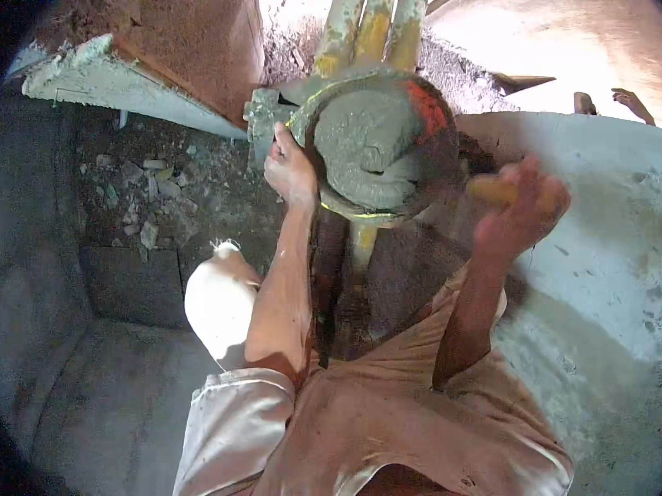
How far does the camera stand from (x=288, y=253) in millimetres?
331

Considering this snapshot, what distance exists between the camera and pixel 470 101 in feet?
6.208

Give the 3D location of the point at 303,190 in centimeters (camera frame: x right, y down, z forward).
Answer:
(-4.1, -8.5, 36.8)

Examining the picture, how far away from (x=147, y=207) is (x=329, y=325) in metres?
1.856

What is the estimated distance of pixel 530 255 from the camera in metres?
0.562

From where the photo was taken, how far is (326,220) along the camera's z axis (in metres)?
0.647

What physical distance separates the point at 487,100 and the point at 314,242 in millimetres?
2548

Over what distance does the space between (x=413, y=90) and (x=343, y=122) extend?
145 millimetres

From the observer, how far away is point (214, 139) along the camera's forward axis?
64.65 inches

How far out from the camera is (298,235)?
348mm

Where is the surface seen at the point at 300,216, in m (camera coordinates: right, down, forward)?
(-0.044, -0.045, 0.361)

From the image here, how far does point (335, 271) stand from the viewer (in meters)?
0.681

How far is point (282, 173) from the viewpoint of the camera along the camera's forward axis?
36.9cm

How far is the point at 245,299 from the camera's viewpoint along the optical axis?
0.290 metres

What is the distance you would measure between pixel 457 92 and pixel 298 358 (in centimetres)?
252.6

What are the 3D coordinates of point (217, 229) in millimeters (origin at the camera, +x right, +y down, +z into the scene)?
(-953, -157, 1972)
